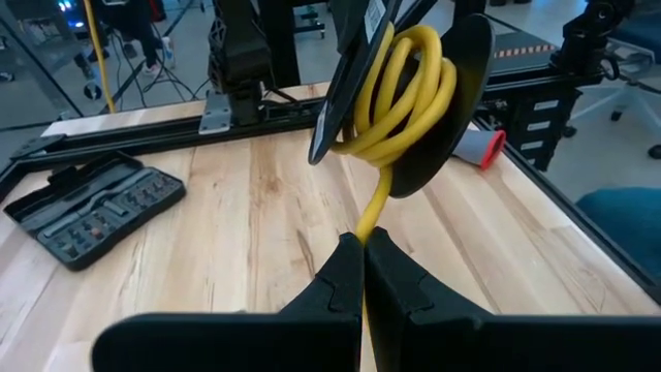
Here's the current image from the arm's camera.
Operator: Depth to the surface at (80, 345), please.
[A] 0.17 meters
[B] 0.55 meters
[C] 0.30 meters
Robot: [C]
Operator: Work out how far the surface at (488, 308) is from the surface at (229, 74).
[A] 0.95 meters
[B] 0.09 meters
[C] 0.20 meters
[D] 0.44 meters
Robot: [D]
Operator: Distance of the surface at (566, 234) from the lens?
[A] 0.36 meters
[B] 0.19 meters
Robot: [A]
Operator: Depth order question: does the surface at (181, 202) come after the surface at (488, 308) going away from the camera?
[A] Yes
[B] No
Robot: [A]
